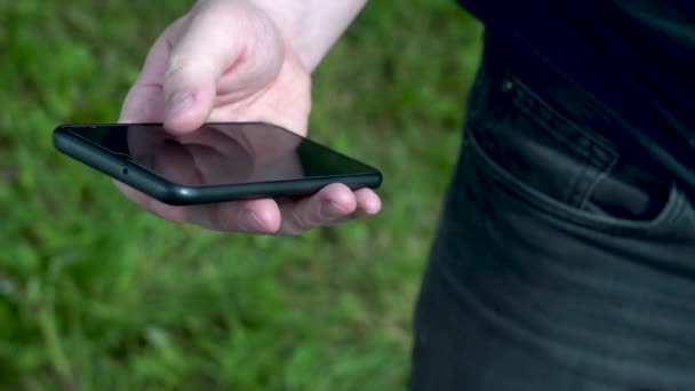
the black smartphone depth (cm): 68.1
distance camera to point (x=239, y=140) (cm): 71.8
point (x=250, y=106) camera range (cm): 73.3
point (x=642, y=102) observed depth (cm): 68.5
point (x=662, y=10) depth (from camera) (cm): 65.1
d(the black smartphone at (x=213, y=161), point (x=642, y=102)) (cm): 20.6
